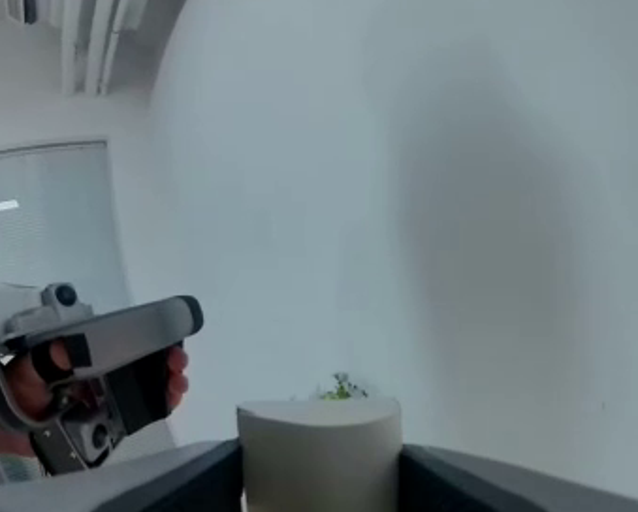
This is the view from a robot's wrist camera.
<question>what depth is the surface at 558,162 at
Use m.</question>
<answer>0.256</answer>
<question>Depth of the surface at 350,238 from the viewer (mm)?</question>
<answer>509</answer>
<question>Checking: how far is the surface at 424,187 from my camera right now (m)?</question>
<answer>0.391</answer>
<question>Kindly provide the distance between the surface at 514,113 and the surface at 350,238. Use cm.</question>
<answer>31.5</answer>
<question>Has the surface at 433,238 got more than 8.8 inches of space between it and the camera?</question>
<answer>yep</answer>
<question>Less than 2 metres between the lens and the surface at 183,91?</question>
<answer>yep</answer>
